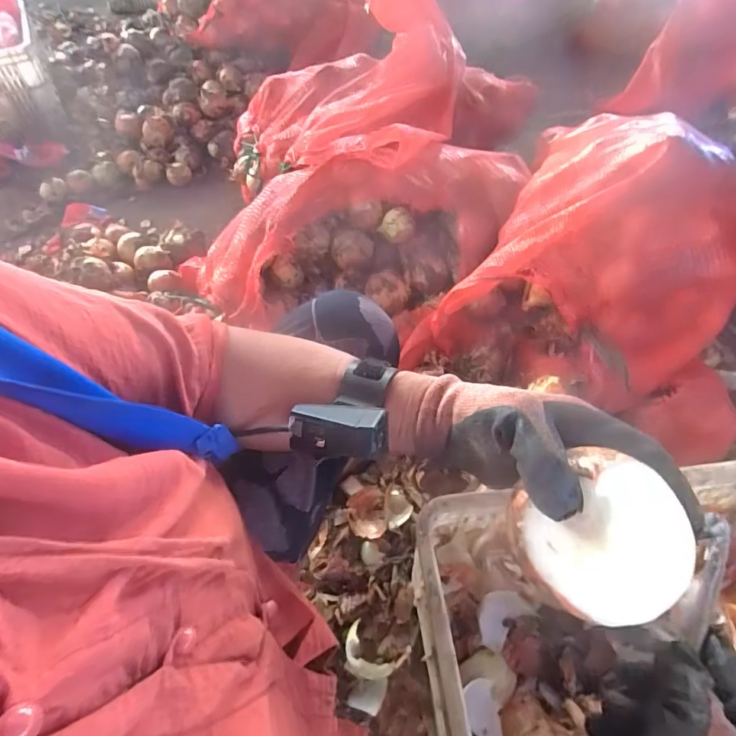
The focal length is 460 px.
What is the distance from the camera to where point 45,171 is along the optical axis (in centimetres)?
120.2

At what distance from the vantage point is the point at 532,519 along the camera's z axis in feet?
0.901

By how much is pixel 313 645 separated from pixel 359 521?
364 millimetres

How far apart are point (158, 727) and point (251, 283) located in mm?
691

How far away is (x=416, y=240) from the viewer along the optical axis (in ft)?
3.305

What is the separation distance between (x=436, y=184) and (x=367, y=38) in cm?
76.8

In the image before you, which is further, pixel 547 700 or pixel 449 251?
pixel 449 251

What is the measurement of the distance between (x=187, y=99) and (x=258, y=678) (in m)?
1.444

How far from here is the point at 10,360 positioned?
0.669ft

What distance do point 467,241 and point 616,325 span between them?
342mm

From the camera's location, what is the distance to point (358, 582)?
698 mm

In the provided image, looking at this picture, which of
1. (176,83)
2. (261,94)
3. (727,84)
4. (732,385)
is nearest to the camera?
(732,385)

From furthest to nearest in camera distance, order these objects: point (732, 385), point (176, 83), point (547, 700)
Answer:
point (176, 83) → point (732, 385) → point (547, 700)

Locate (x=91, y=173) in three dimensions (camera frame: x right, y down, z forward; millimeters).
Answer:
(-777, -547, 1212)

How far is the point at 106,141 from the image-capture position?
4.172 ft

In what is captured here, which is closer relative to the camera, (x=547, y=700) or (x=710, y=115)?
(x=547, y=700)

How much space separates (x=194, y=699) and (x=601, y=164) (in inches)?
35.82

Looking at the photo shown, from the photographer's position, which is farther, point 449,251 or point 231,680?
point 449,251

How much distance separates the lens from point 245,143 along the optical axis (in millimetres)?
1099

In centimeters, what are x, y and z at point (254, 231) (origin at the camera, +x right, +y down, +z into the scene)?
(-21.8, -26.2, 84.3)

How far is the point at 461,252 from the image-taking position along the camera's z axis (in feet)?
3.198

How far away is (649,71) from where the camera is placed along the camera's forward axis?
145.8 cm

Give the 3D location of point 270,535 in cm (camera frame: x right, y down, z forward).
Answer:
(-9.1, 15.1, 42.5)
